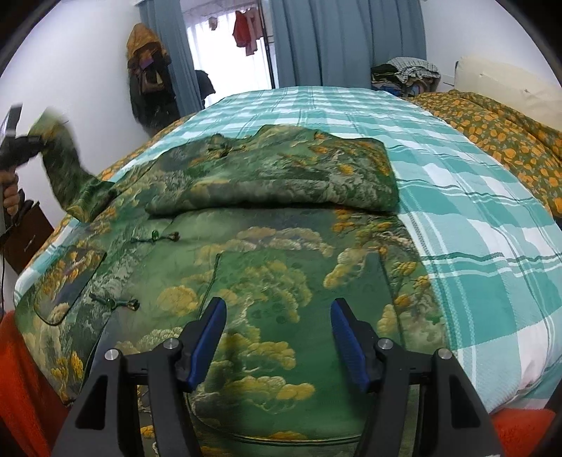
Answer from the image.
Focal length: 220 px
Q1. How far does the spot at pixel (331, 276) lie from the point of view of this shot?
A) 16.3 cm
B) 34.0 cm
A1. A)

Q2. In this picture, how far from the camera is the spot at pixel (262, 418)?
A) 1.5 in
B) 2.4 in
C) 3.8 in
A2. C)

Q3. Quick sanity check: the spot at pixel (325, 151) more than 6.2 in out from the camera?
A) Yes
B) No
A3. A)

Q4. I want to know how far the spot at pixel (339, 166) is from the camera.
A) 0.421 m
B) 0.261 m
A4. B)

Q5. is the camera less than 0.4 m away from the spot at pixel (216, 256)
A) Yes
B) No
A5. A)

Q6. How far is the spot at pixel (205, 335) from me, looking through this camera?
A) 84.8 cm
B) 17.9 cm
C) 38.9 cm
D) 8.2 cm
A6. D)

